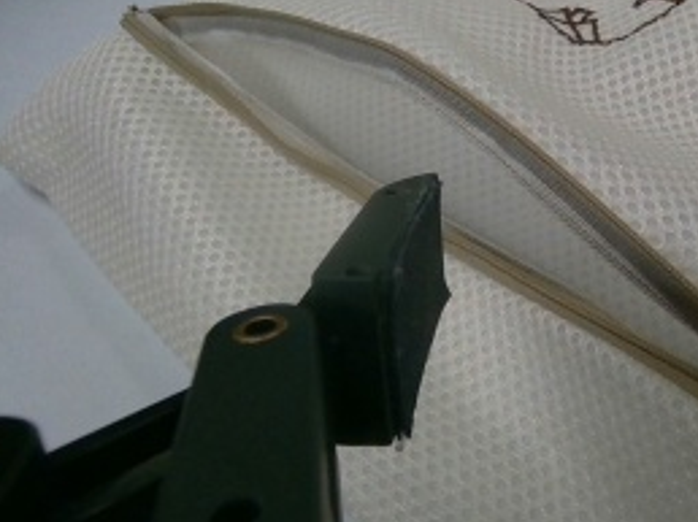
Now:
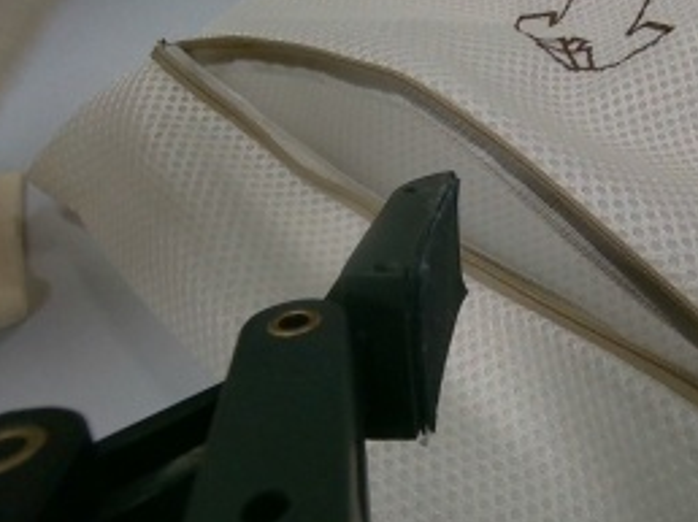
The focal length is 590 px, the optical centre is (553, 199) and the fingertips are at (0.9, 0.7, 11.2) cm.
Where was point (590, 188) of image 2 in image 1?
[599, 173]
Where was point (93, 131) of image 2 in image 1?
[59, 105]
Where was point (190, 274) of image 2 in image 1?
[166, 260]
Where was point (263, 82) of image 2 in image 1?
[244, 53]
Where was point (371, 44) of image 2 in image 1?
[360, 14]
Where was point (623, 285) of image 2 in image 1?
[632, 276]
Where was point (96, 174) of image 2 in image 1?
[63, 152]
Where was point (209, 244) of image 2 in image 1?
[186, 229]
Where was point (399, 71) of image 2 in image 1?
[390, 44]
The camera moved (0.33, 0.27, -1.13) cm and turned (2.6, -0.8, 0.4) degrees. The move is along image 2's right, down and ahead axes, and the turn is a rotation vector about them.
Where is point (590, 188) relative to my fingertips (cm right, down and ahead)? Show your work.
Same point in image 1: (599, 173)
Lens distortion: small
Corrected for the turn = (599, 173) rotated by (-2.6, 0.8, -0.4) degrees = (607, 199)
Shift in x = 607 − 590 = 17 px
Pixels from centre = 607 − 553 = 54 px
Depth = (focal length × move right − pixels from centre × move ahead) ÷ shift = (590 × 0.33 − 54 × (-1.13)) ÷ 17 = (194.7 − (-61.02)) ÷ 17 = 255.72 ÷ 17 = 15.0 cm
Right of the camera = (x − centre x) × depth ÷ focal length = (590 − 553) × 15.0 ÷ 590 = 0.9 cm
Down from the camera = (y − centre y) × depth ÷ focal length = (188 − 199) × 15.0 ÷ 590 = -0.3 cm
From the fingertips = (right, down, depth) − fingertips = (0.9, -0.3, 15.0) − (0.9, 0.7, 11.2) = (0.0, -1.0, 3.8) cm
If I closed now, would that point be between the fingertips? no
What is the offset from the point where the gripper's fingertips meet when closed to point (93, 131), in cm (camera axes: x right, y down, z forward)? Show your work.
Same point in image 1: (59, 105)
Lens distortion: small, but the parallax is too slight for a reliable depth
Depth ≈ 19.8 cm
Right of the camera ≈ -15.6 cm
Down from the camera ≈ -2.3 cm
From the fingertips = (right, down, depth) − fingertips = (-15.6, -2.3, 19.8) − (0.9, 0.7, 11.2) = (-16.5, -3.0, 8.6) cm
If I closed now, would that point be between the fingertips? no
